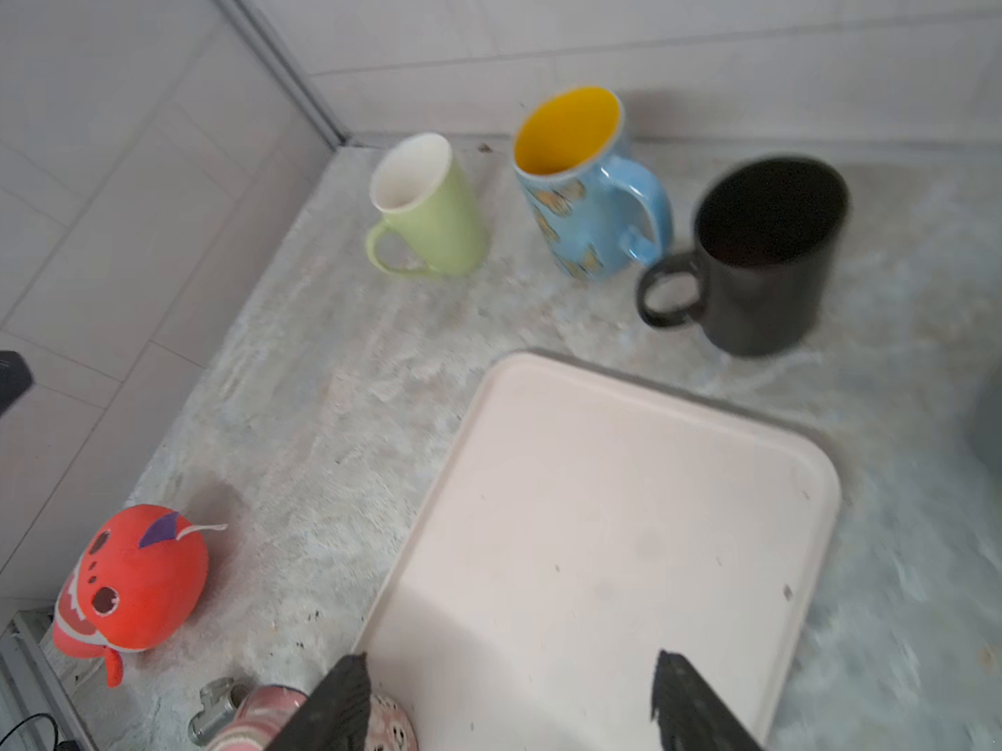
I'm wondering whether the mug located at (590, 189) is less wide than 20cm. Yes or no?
Yes.
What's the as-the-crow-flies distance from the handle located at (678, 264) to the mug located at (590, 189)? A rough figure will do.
8cm.
